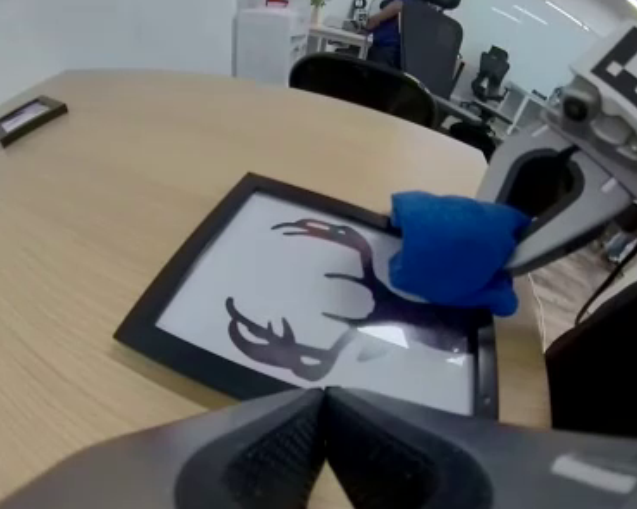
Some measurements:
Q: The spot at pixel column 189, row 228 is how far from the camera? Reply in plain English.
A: It's roughly 176 millimetres from the lens.
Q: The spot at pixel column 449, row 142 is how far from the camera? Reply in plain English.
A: It's roughly 356 millimetres from the lens.
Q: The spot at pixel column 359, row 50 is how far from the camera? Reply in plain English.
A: It's roughly 1552 millimetres from the lens.
